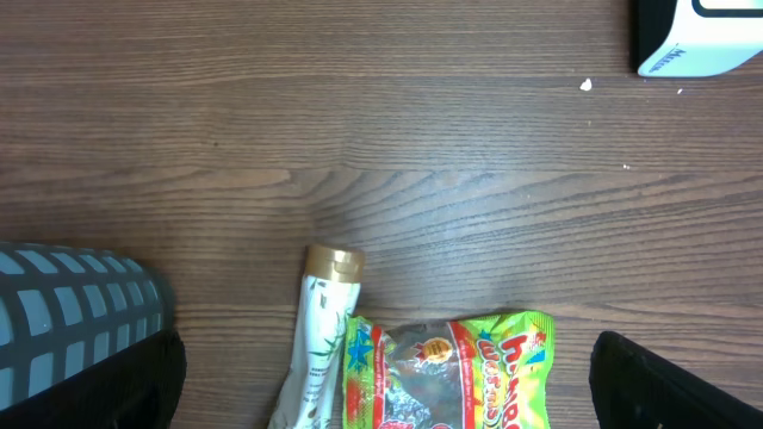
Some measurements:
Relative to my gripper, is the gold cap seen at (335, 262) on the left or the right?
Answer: Left, no doubt.
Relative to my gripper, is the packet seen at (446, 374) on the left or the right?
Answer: Right, no doubt.
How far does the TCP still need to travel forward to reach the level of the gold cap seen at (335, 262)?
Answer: Approximately 18.5 centimetres.
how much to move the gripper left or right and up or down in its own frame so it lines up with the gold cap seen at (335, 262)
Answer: Move 3.7 centimetres left and 9.4 centimetres down.
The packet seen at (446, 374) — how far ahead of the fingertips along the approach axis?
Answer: Around 14.8 centimetres forward.
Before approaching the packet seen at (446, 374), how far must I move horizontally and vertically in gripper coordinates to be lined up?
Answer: You'd move 5.0 centimetres right and 17.5 centimetres down.
